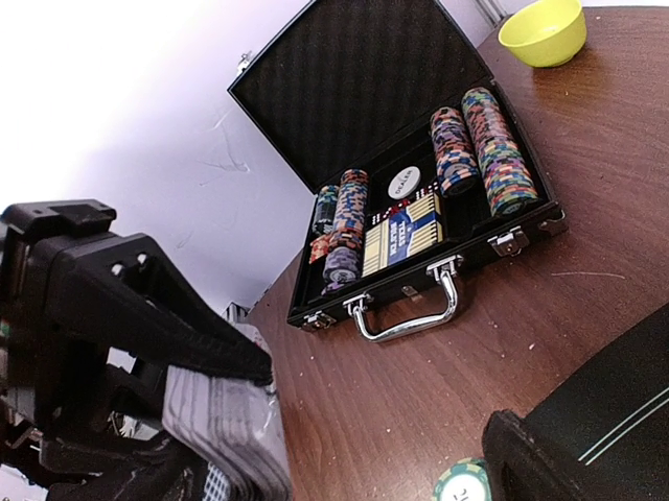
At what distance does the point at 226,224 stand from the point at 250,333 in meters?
0.448

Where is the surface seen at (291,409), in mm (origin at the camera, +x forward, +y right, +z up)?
(350, -51, -173)

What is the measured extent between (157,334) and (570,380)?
212 mm

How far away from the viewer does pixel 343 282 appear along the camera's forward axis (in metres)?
0.342

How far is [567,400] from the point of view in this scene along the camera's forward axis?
16.5 cm

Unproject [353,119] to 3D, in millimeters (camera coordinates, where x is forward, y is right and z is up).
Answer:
(440, 19, 166)

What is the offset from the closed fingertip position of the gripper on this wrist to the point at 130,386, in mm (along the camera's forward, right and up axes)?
(42, -97, -8)

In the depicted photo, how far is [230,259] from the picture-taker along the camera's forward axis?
23.34 inches

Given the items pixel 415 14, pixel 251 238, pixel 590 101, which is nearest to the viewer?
pixel 590 101

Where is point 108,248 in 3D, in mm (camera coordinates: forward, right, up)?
(101, -77, 0)

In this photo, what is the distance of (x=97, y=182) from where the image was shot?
47.4cm

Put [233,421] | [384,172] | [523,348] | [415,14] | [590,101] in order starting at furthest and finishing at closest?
1. [384,172]
2. [415,14]
3. [590,101]
4. [523,348]
5. [233,421]

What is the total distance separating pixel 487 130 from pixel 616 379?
8.91 inches

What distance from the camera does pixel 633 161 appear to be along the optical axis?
0.662ft

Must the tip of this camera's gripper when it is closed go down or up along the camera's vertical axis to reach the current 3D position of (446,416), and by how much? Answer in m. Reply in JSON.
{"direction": "down", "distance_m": 0.064}

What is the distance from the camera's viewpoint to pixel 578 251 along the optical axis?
0.694 feet

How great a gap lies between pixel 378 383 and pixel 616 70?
38.2 centimetres

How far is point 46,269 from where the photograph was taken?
7.7cm

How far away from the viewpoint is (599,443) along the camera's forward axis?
0.446ft

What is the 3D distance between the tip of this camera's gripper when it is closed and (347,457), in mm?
208

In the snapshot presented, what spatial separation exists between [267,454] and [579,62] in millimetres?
440

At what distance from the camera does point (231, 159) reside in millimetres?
522

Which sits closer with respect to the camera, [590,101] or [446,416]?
[446,416]

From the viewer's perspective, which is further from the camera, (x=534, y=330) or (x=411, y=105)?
(x=411, y=105)

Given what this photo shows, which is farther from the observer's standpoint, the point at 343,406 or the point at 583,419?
the point at 343,406

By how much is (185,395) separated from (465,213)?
0.881 ft

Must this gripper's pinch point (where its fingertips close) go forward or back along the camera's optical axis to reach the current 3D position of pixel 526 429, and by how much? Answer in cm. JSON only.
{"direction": "back", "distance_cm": 1.7}
